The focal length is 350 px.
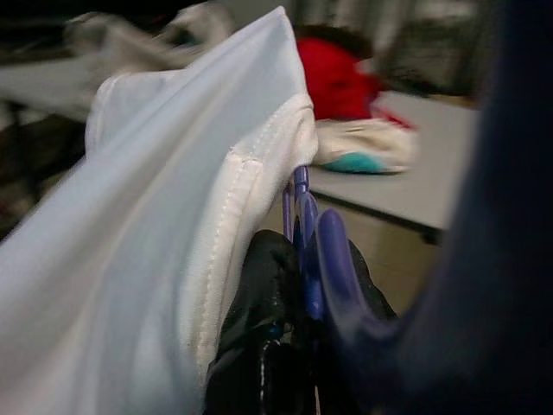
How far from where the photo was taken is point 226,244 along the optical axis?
7.9 cm

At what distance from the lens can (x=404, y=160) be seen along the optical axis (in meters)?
0.53

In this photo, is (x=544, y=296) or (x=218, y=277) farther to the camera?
(x=218, y=277)

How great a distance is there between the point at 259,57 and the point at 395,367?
13.3cm

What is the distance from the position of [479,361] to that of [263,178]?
0.07 meters

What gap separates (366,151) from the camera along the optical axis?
1.698 feet

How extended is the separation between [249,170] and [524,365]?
0.249ft

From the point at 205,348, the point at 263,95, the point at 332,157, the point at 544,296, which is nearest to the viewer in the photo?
the point at 544,296

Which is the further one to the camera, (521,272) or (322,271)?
(322,271)

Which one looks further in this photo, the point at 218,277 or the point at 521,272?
the point at 218,277

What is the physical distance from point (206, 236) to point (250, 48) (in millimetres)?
104

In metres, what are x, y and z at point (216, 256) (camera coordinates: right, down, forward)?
(-0.014, 0.012, 0.078)

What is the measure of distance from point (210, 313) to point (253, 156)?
0.170ft

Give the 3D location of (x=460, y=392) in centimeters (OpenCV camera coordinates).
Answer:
(2.6, 2.7, 4.9)

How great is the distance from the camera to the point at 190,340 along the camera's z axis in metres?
0.07

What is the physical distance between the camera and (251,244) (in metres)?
0.07

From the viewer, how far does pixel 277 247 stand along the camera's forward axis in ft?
0.26

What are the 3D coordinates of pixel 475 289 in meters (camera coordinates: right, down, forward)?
(0.027, 0.012, 0.046)

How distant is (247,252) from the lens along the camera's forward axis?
0.244 ft

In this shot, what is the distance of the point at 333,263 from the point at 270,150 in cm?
5.1

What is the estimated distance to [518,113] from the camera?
0.04m

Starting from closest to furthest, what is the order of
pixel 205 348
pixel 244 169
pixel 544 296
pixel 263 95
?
pixel 544 296 < pixel 205 348 < pixel 244 169 < pixel 263 95

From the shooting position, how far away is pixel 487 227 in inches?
1.83
